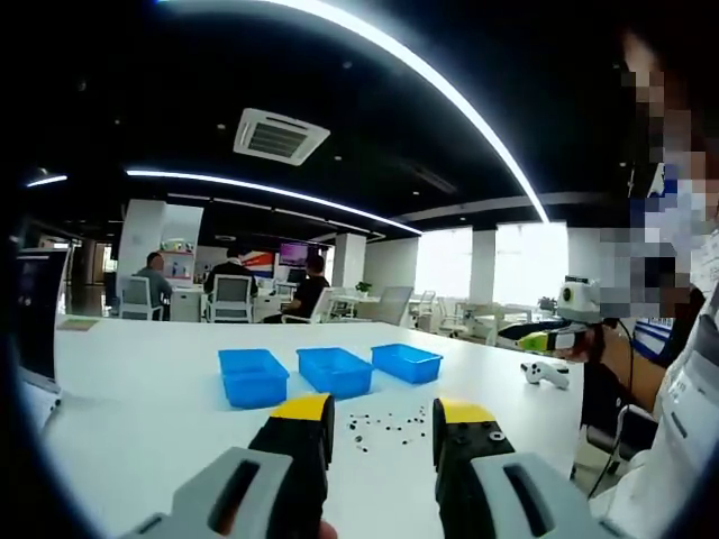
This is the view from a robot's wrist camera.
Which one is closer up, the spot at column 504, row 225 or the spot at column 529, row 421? the spot at column 529, row 421
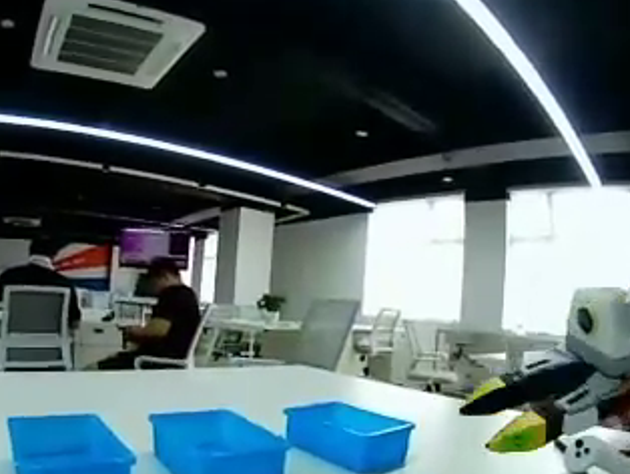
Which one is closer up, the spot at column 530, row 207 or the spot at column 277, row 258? the spot at column 530, row 207
